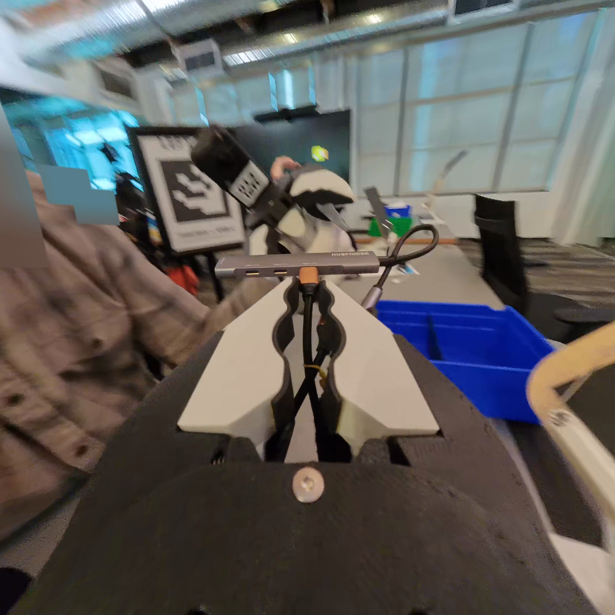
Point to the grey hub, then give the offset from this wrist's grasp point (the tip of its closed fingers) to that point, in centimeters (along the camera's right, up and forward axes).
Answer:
[296,263], offset (-0.7, 1.4, 1.4)

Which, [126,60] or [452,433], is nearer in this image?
[452,433]

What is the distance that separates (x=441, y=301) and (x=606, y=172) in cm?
480.1

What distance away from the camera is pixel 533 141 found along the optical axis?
12.652 ft

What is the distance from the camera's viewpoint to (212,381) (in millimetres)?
75

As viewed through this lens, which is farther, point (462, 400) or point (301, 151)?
point (301, 151)

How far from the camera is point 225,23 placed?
3.850m

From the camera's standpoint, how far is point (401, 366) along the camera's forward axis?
0.263ft

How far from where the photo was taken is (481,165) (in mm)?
4142

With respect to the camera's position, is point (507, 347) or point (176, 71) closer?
point (507, 347)

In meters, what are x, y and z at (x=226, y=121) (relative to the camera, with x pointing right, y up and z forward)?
(-1.475, 3.397, 4.706)

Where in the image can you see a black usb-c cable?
(307, 319)

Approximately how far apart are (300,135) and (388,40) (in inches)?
67.80

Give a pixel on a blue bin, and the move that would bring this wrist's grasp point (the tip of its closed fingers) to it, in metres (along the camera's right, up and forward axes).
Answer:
[466,349], offset (0.340, -0.105, 0.400)

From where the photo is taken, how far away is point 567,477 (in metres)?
0.314

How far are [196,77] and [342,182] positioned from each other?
17.945 ft

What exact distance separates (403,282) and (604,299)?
251.9 cm

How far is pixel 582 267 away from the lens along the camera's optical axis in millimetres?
3031

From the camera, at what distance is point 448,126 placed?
4057mm

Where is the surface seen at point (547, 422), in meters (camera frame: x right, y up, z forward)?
(0.190, -0.092, 0.205)
